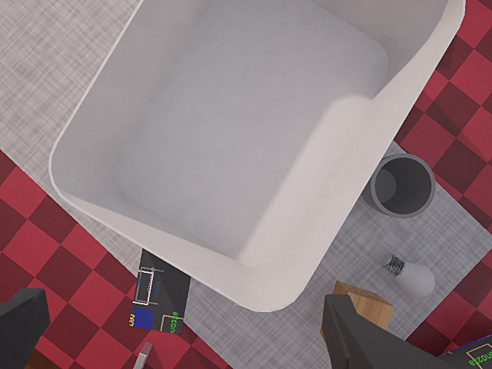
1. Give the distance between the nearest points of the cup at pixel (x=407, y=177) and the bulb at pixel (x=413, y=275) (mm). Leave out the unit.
42
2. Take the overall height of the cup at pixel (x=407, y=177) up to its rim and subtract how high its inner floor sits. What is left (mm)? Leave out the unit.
55
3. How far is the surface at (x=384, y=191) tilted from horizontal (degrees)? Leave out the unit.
0
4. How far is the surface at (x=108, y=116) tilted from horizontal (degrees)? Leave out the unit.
90
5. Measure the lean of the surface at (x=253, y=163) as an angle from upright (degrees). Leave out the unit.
90
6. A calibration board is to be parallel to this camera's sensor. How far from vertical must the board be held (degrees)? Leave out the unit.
89
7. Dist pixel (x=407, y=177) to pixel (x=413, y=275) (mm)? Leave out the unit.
94
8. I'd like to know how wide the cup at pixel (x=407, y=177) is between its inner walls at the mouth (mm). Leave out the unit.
50
